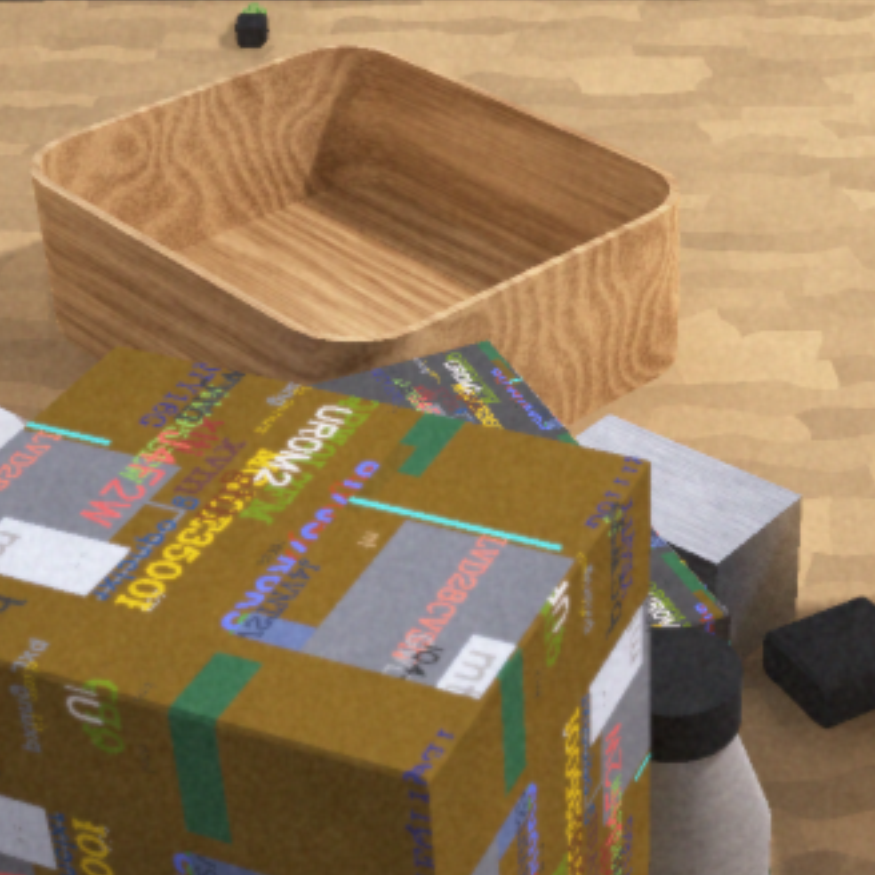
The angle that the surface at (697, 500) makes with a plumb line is 90 degrees.
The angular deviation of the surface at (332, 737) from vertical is 88 degrees.
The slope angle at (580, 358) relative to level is 90 degrees.
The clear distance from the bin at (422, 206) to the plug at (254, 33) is 167 millimeters.
